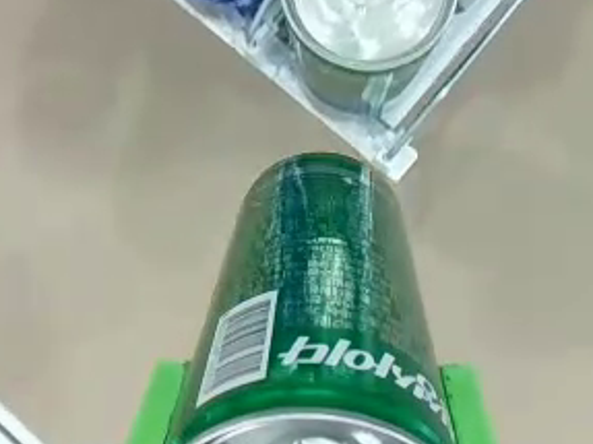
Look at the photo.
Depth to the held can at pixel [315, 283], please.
~132 millimeters
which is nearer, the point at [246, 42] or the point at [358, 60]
the point at [358, 60]
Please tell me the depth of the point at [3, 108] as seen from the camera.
~361 millimeters
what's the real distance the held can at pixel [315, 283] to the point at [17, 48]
~290 millimeters
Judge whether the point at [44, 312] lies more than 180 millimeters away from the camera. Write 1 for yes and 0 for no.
1
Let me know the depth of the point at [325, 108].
~341 millimeters
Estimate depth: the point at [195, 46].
~354 millimeters
